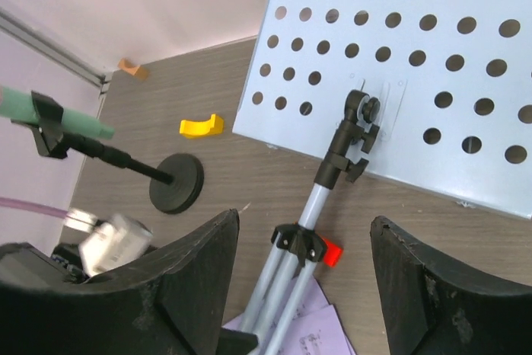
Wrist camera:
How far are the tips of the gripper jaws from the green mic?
Approximately 39.4 centimeters.

